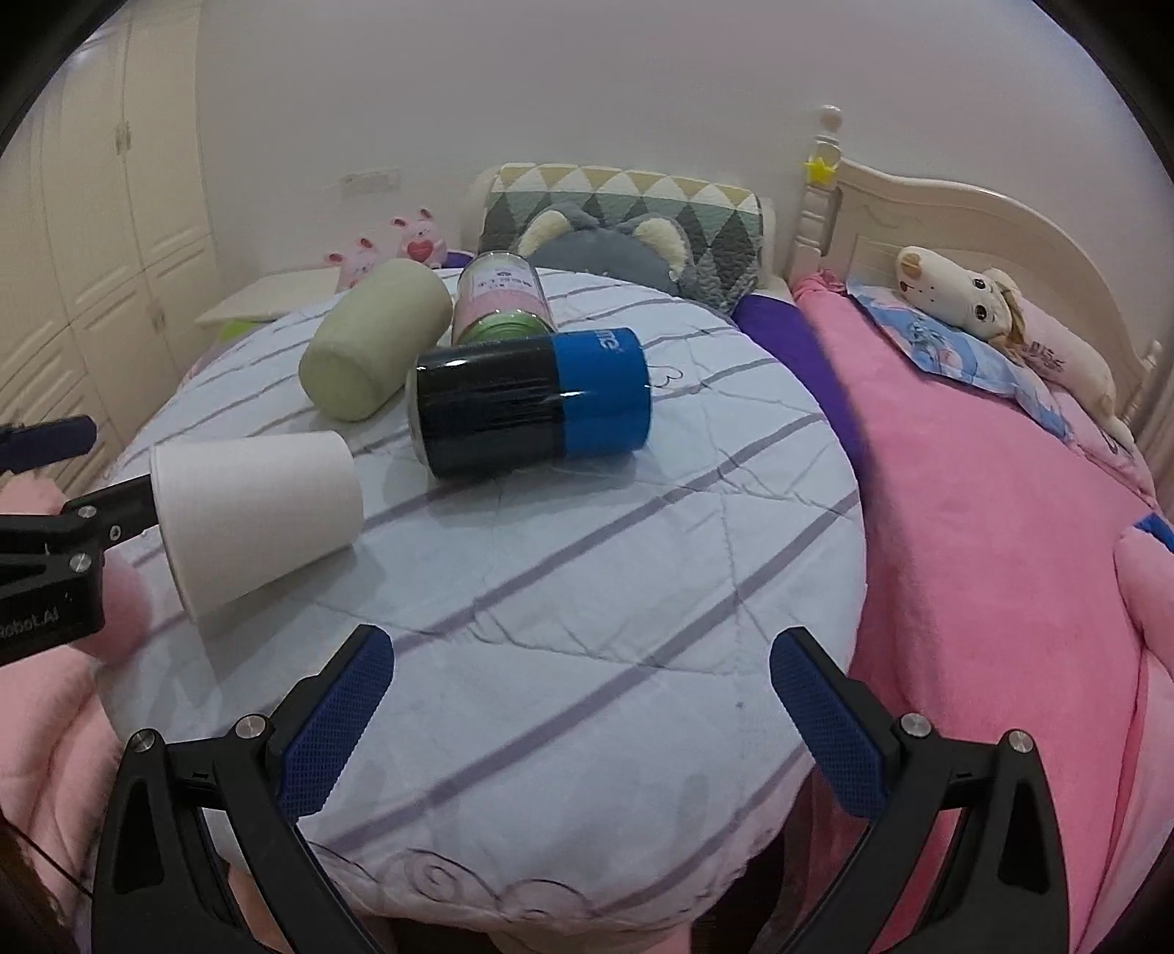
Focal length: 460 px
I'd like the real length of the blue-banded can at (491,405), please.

4.3 in

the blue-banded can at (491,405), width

2.3 in

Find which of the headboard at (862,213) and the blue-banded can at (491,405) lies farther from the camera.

the headboard

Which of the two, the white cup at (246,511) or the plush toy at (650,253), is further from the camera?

the plush toy

